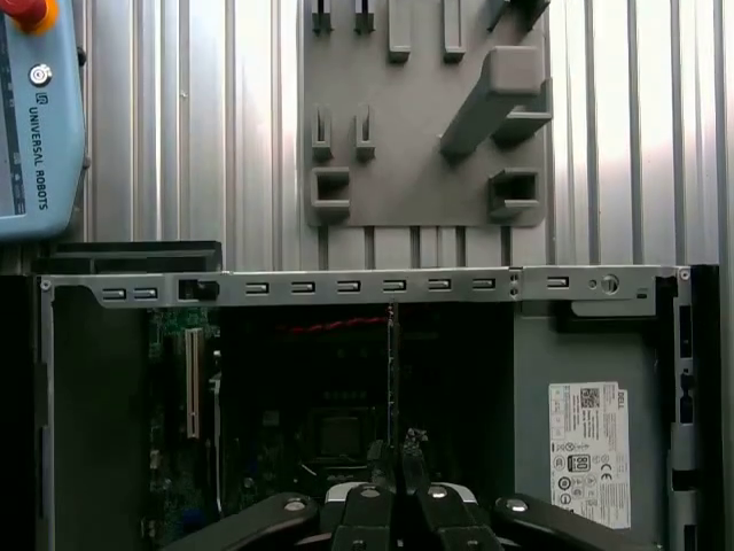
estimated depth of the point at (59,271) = 0.23 m
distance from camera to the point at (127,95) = 0.39 m
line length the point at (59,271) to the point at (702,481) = 0.34 m
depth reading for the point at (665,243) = 0.40 m
